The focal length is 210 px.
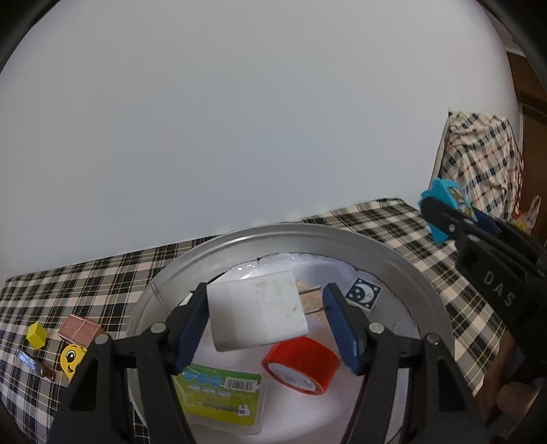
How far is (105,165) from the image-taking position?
0.253 m

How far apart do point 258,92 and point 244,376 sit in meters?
0.357

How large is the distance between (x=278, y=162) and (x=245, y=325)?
302mm

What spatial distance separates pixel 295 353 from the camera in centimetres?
12.1

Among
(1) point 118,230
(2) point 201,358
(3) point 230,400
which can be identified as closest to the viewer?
(3) point 230,400

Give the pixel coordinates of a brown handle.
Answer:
(48, 373)

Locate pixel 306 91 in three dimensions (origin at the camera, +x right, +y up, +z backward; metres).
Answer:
(0.066, 0.240, -0.291)

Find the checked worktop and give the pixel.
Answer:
[85,273]

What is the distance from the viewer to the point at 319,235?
10.12 inches

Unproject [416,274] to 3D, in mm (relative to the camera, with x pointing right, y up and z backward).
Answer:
(145, -40, -164)

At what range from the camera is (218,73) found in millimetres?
241

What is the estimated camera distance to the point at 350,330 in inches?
2.98

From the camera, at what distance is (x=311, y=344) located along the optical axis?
126 mm

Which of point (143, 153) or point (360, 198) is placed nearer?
point (143, 153)

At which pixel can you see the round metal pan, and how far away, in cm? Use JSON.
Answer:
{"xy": [342, 235], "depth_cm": 24.2}

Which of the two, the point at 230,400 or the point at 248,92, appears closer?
the point at 230,400

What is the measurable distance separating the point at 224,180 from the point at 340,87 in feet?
0.895

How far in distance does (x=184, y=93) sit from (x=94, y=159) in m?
0.183

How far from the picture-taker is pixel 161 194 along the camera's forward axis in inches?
12.21

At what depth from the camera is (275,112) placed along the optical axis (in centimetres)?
29.9
